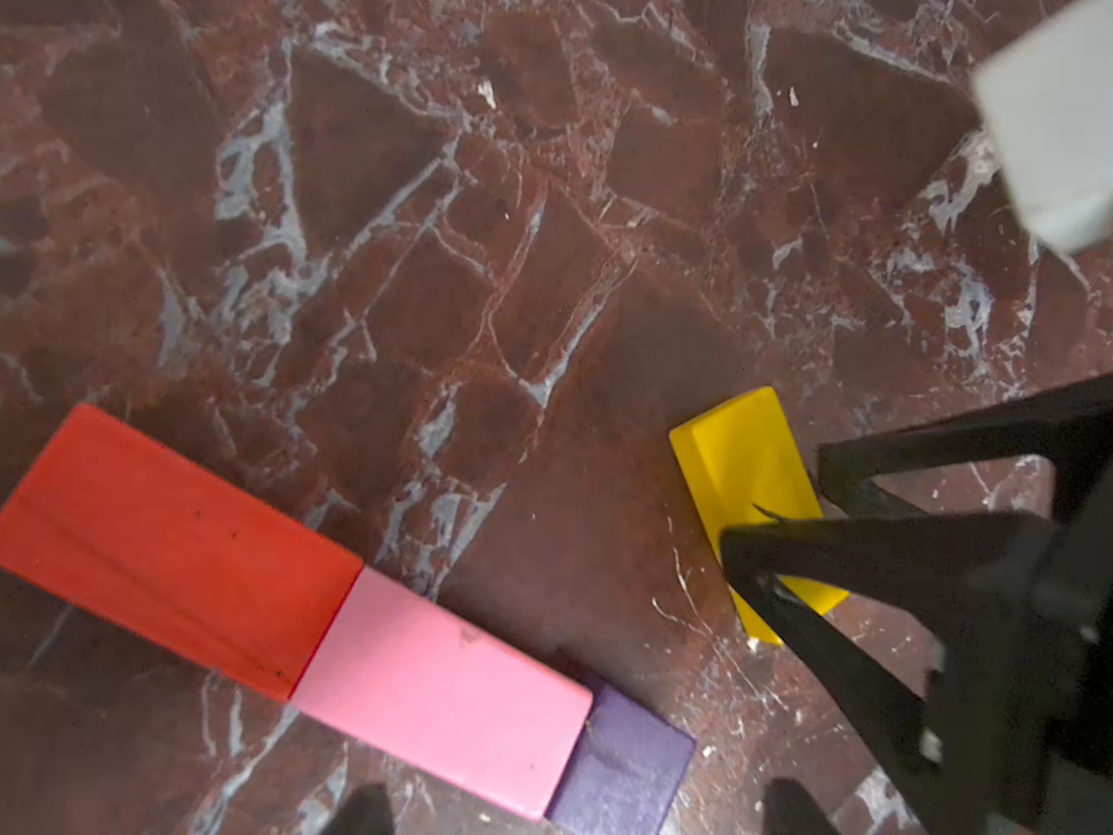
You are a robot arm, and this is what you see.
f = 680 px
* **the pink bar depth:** 14.3 cm
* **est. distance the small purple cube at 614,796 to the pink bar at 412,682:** 5.4 cm
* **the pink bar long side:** 5.9 cm
